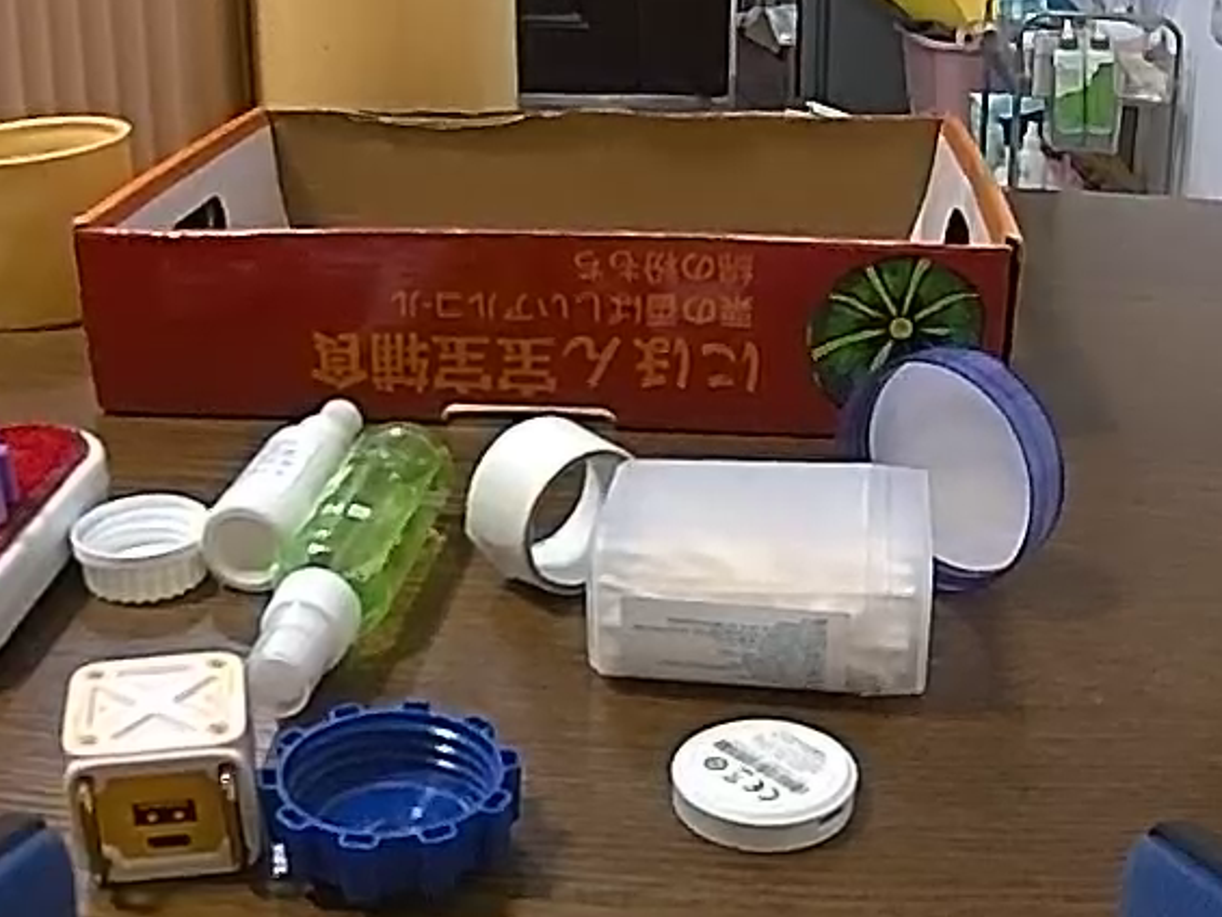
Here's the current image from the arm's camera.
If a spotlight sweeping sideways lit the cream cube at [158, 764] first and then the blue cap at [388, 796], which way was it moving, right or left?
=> right
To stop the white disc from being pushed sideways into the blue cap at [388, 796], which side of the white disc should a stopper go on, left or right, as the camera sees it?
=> left
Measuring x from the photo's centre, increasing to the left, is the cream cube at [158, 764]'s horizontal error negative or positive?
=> positive
